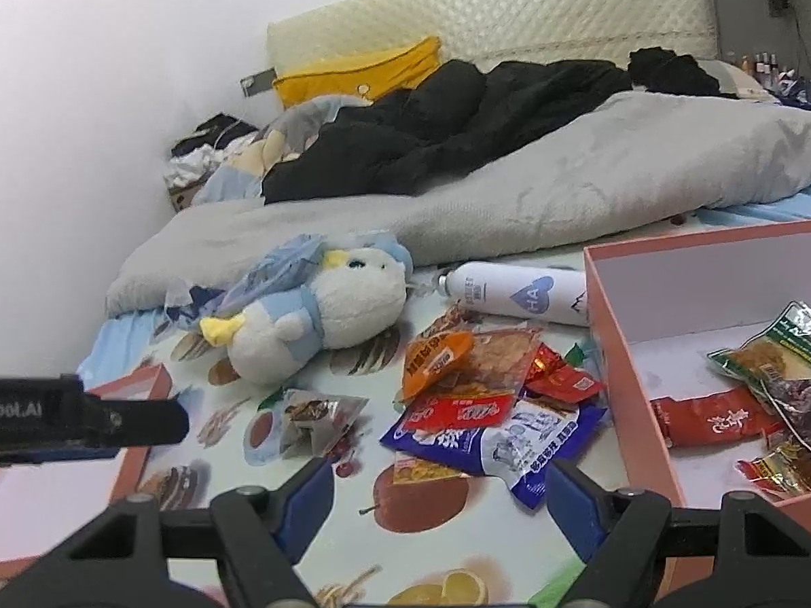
the white bottle at (490, 287) observed depth:
22.3 inches.
point-to-point distance the white bottle at (490, 287)–the orange packet at (429, 358):
5.1 inches.
the orange packet at (429, 358) length estimate:
3.1 inches.
the orange packet at (429, 358) distance from viewpoint:
19.3 inches.
